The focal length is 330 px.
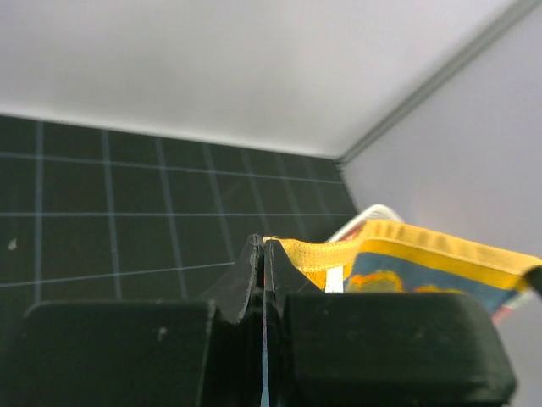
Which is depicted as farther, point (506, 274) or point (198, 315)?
point (506, 274)

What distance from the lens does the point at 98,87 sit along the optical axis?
585 millimetres

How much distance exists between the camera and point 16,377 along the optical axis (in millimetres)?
30

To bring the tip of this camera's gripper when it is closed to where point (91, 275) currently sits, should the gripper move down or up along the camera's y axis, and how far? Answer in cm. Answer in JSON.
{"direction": "down", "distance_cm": 9.0}

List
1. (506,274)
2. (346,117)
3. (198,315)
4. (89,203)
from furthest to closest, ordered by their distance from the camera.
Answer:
1. (346,117)
2. (89,203)
3. (506,274)
4. (198,315)

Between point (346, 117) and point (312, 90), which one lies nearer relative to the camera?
point (312, 90)

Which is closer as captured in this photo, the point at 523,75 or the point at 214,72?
the point at 214,72

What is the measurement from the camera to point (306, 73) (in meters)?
0.71

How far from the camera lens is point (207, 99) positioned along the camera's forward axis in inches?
27.14

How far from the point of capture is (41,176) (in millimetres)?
541

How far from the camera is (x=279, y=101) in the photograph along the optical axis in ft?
2.51

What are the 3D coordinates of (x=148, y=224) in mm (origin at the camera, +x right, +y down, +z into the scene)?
(-223, 34, 600)

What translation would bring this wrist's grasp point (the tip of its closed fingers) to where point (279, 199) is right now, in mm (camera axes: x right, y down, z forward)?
(23, -32, 669)

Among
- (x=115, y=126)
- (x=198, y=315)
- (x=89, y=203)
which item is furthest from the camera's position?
(x=115, y=126)

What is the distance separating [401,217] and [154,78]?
727 mm

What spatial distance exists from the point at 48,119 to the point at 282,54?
0.45 meters

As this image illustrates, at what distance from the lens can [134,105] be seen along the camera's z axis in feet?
2.11

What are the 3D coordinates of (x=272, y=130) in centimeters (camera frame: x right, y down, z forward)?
(0.1, -19.1, 84.7)

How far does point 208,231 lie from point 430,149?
621mm

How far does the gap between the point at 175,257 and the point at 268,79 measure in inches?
15.90

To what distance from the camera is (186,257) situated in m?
0.61

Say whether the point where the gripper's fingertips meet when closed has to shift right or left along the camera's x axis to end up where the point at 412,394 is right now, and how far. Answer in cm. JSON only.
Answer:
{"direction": "right", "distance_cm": 1.6}

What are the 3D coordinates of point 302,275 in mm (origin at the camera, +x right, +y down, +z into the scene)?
(9, 21, 100)

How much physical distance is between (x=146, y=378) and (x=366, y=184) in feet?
3.46

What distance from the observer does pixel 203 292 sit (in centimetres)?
59.1

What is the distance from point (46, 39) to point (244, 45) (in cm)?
31.1

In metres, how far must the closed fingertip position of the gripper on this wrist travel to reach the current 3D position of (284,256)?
0.03
